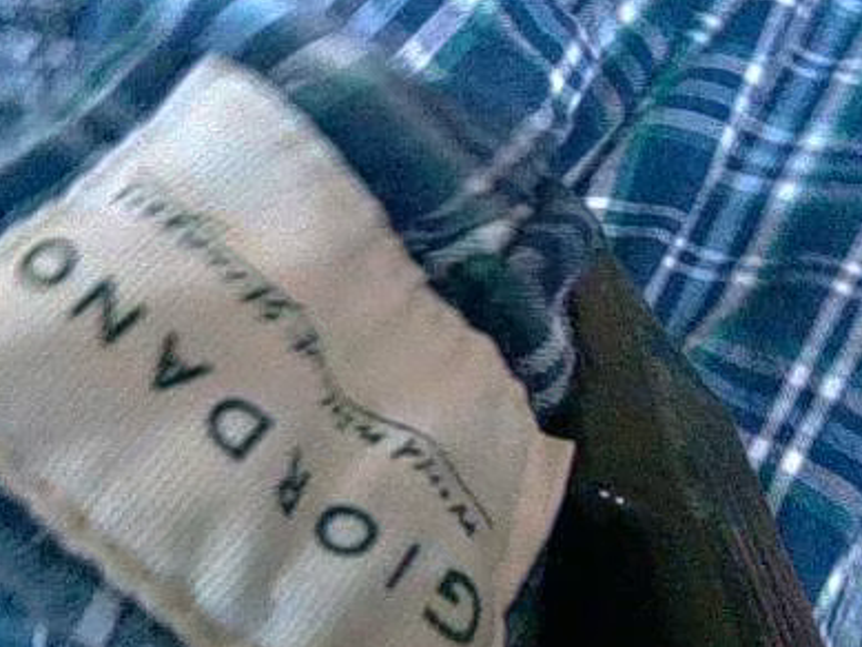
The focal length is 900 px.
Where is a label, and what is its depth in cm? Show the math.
Position in the image: (218, 380)
Edges: (99, 568), (437, 295)
Size in the image = sqrt((437 - 99)**2 + (568 - 295)**2) = 434 px
Actual size ~ 2.9 cm
Distance from the camera = focal length * actual size / size in the image = 900 * 2.9 / 434 = 6.0 cm
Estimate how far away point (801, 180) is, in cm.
10.4
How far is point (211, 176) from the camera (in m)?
0.062
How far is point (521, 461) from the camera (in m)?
0.064
